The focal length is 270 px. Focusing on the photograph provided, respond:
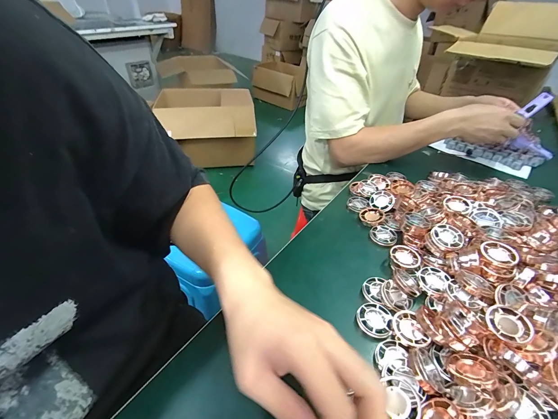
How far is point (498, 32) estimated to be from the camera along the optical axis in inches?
41.70

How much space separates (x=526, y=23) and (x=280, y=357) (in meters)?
1.36

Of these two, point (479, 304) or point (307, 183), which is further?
point (307, 183)

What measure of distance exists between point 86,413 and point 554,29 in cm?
145.4

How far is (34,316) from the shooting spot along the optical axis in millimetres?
201

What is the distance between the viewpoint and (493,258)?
340 mm

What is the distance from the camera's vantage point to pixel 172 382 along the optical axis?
0.806ft

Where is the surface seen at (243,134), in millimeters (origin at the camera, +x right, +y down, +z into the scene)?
(-234, -492, 1788)

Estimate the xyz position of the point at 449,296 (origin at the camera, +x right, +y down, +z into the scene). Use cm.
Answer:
(19.8, 10.0, 31.4)

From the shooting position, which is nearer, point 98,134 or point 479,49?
point 98,134

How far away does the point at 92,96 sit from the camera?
0.630 feet

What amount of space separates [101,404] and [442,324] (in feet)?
1.13

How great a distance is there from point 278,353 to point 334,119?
1.668 feet

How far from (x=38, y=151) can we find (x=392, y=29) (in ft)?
2.25

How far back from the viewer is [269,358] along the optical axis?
0.625 ft

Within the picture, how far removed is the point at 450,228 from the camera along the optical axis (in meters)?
0.38

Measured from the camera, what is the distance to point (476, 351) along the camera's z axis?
0.28 metres

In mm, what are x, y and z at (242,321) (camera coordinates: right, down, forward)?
(-29, 89, 215)

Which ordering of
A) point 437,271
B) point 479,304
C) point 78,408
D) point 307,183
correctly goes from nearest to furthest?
point 78,408, point 479,304, point 437,271, point 307,183

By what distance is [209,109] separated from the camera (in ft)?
5.75

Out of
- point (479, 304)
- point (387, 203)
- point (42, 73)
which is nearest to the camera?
point (42, 73)

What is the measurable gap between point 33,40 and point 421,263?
430 mm

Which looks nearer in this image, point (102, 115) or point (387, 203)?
point (102, 115)
